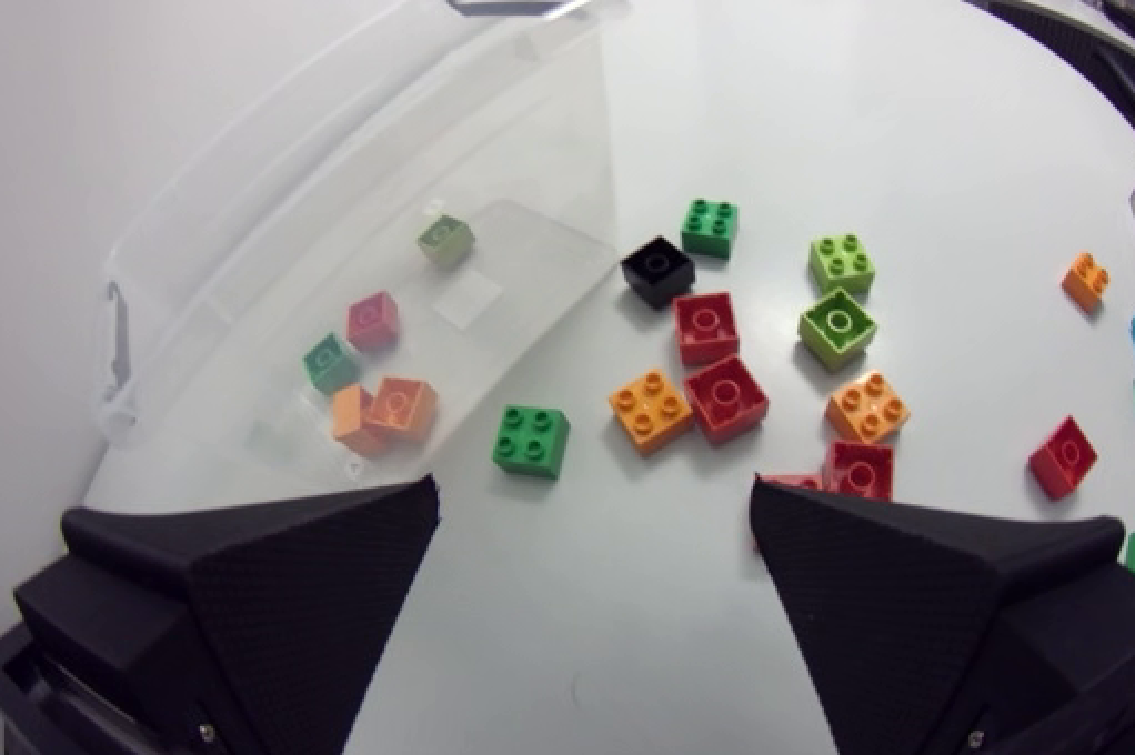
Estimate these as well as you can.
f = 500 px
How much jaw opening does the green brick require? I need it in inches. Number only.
1.4
